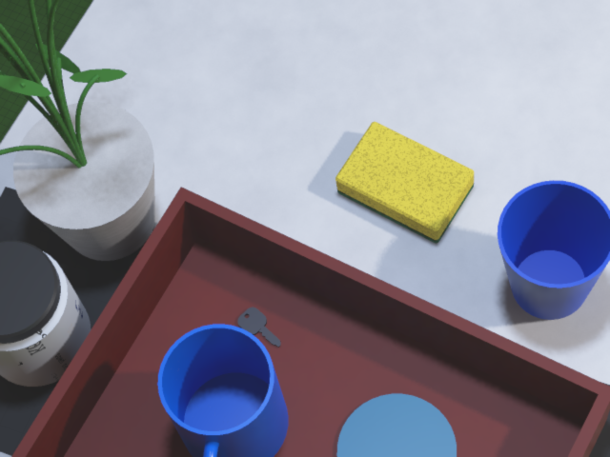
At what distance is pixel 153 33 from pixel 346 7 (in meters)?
0.177

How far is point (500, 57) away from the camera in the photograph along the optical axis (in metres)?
1.367

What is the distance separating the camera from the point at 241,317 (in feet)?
4.198

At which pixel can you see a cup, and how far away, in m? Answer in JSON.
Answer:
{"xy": [554, 246], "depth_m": 1.276}

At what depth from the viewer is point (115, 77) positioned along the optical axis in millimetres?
1175

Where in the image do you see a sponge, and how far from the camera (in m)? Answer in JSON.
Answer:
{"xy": [405, 182], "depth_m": 1.294}

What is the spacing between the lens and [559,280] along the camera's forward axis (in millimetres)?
1271

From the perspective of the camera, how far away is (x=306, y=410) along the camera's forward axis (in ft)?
4.082

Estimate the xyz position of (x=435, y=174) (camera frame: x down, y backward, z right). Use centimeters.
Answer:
(-4.5, -129.5, 10.9)

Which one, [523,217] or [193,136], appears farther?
[193,136]

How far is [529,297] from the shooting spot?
3.985 ft

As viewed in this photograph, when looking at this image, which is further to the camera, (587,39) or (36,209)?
(587,39)

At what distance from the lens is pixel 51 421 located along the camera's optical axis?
1.192 meters

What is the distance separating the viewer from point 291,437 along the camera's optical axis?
123.6cm

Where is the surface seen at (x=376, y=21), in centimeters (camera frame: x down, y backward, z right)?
(-18.6, -139.4, 6.5)

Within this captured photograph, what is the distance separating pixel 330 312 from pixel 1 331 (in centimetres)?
27.0

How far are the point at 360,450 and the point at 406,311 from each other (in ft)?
0.381

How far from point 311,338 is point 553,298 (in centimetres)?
20.4

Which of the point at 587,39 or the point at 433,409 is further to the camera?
the point at 587,39
